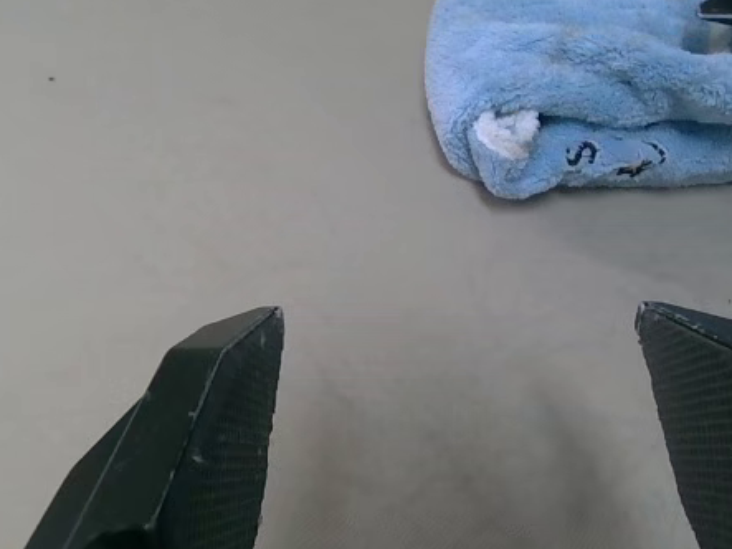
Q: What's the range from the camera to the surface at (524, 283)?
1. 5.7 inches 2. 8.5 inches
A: 2
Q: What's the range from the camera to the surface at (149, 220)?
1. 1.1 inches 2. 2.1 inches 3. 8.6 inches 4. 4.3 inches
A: 3
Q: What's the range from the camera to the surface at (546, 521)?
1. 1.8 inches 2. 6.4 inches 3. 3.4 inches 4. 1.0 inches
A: 2
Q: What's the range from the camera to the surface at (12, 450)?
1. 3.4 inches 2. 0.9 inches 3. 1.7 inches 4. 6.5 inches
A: 4
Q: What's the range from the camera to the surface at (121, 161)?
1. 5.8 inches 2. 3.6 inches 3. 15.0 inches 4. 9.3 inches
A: 4
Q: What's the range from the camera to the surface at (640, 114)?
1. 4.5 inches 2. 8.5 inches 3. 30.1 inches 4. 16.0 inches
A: 2
